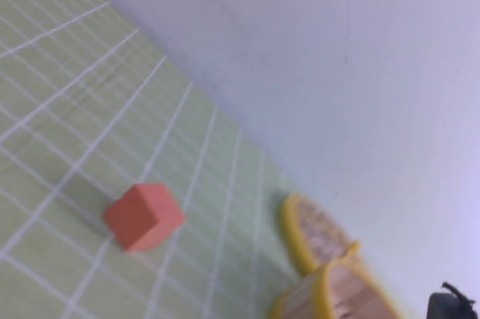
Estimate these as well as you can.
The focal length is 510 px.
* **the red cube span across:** 5.0 centimeters
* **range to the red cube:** 35.0 centimeters
